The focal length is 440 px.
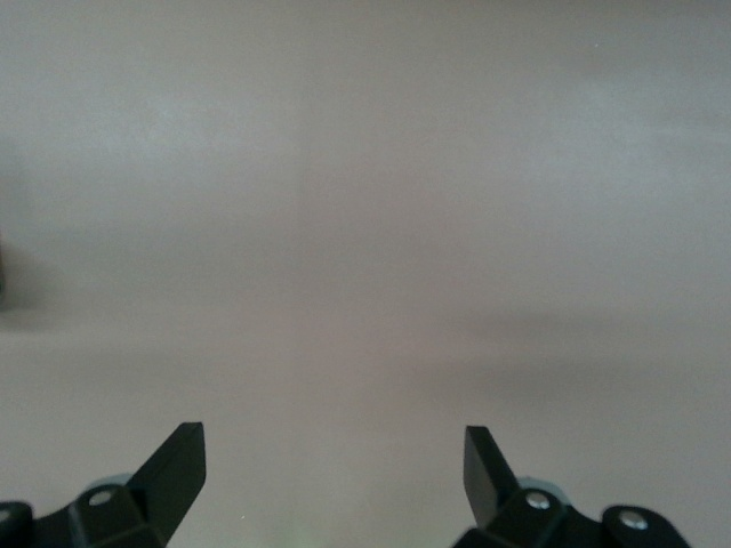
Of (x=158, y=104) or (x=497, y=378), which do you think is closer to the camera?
(x=158, y=104)

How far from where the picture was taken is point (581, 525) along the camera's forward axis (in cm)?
10.3

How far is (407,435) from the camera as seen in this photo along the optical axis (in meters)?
0.61

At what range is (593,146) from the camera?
551 millimetres

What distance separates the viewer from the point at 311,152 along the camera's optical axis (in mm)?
545

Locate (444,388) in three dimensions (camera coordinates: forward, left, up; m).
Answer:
(0.600, -0.104, -0.153)

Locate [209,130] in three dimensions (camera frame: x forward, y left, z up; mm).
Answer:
(538, 194, 178)

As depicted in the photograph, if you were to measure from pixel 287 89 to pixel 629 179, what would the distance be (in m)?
0.44

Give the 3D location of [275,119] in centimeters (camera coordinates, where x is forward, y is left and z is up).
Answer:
(53.8, 11.3, 19.1)

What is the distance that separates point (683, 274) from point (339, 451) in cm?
52.1

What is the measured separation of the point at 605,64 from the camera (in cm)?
53.5

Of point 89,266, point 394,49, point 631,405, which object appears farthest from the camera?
point 631,405

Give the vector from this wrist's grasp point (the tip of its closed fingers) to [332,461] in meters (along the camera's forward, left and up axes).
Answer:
(0.451, 0.039, -0.200)

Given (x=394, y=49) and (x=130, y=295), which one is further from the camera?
(x=130, y=295)

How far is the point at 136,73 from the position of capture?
1.723 ft

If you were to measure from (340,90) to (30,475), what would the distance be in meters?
0.67

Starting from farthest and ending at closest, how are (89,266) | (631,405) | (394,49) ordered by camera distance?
1. (631,405)
2. (89,266)
3. (394,49)

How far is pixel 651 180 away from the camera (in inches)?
22.03

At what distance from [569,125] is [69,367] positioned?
720 mm

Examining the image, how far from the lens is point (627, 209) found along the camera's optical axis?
0.56 m

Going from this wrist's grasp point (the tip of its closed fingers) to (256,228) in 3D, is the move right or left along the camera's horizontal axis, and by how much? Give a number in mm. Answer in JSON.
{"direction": "left", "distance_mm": 131}

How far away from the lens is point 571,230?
568 millimetres

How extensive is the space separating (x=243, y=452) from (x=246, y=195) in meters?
0.35

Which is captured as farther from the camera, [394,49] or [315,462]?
[315,462]

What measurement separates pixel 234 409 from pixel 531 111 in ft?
1.79

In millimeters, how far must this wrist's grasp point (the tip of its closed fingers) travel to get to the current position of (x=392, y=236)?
417

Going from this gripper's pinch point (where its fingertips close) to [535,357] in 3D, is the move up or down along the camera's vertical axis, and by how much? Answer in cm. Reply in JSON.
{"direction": "down", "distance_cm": 5.1}
